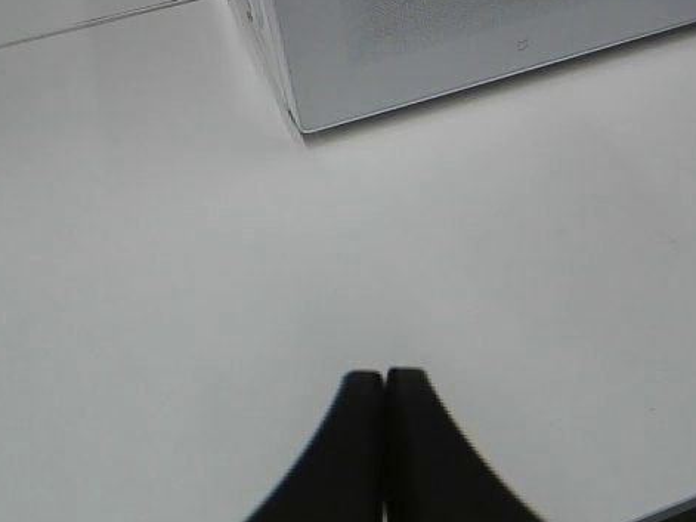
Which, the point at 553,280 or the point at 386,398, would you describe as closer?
the point at 386,398

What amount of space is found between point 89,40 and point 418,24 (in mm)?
335

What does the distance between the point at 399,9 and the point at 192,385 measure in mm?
266

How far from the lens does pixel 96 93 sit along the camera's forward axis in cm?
60.9

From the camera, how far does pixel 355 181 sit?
510 millimetres

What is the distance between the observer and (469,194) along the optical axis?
19.24 inches

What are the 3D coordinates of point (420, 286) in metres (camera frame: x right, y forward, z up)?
(0.044, 0.446, -0.015)

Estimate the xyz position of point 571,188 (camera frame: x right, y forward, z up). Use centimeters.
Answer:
(15.0, 48.2, 4.9)

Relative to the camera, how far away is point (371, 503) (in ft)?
0.27

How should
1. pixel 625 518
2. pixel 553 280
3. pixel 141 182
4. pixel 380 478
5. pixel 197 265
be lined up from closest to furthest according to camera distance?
pixel 380 478
pixel 625 518
pixel 553 280
pixel 197 265
pixel 141 182

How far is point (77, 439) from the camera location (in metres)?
0.41

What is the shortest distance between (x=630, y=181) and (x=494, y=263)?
4.56 inches

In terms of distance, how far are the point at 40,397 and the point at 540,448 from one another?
27.9 cm

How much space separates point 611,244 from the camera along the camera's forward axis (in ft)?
1.47

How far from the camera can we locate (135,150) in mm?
559

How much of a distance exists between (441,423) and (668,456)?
31.2 centimetres

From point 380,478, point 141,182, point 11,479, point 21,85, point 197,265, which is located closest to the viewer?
point 380,478

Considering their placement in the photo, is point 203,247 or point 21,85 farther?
point 21,85

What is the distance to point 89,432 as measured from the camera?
411mm

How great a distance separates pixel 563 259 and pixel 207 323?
22.1 cm

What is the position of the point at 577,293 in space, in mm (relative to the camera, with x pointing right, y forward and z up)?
(136, 428, -19)

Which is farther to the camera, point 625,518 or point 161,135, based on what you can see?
point 161,135

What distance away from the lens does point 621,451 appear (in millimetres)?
367
